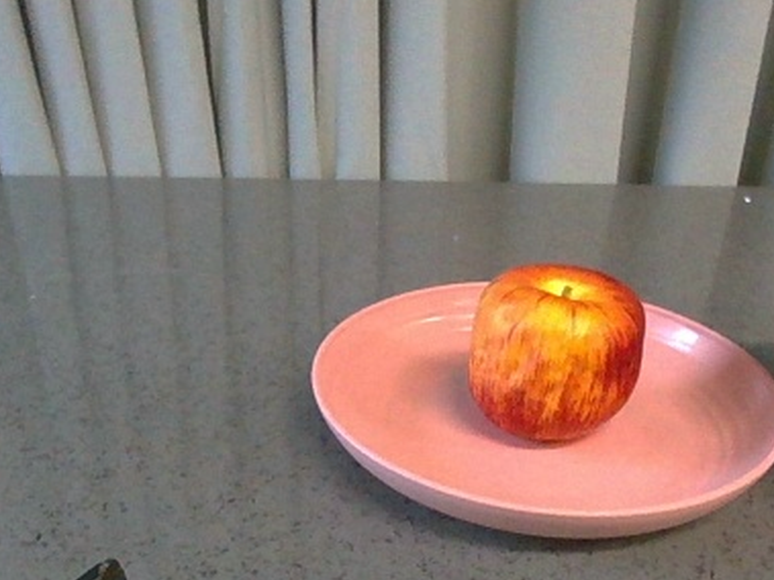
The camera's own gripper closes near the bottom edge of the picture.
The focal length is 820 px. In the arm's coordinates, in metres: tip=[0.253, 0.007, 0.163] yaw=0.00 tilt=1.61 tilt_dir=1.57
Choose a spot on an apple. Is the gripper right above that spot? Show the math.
Apple: pixel (556, 354)
Spot straight below the gripper: below the image
Offset right in the image ≈ 0.057 m
Offset up in the image ≈ 0.191 m
Image right, in the arm's axes = (cos(yaw), sin(yaw)) = (cos(0.00), sin(0.00)) = (1.000, 0.000)
Image up, in the arm's axes = (-sin(yaw), cos(yaw)) = (0.000, 1.000)
Move = offset right × image right + offset up × image up = 0.057 × (1.000, 0.000) + 0.191 × (0.000, 1.000) = (0.057, 0.191) m
Goal = tip + move = (0.253, 0.007) + (0.057, 0.191) = (0.310, 0.198) m
Distance to move = √(0.057² + 0.191²) = 0.199 m
Lined up (within 0.02 m)? 0.199 ≥ 0.02, so no
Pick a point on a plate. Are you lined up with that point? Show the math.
Plate: pixel (672, 460)
Spot straight below the gripper: below the image
Offset right in the image ≈ 0.111 m
Offset up in the image ≈ 0.197 m
Image right, in the arm's axes = (cos(yaw), sin(yaw)) = (cos(0.00), sin(0.00)) = (1.000, 0.000)
Image up, in the arm's axes = (-sin(yaw), cos(yaw)) = (0.000, 1.000)
Move = offset right × image right + offset up × image up = 0.111 × (1.000, 0.000) + 0.197 × (0.000, 1.000) = (0.111, 0.197) m
Goal = tip + move = (0.253, 0.007) + (0.111, 0.197) = (0.364, 0.204) m
Distance to move = √(0.111² + 0.197²) = 0.226 m
Lined up (within 0.02 m)? 0.226 ≥ 0.02, so no
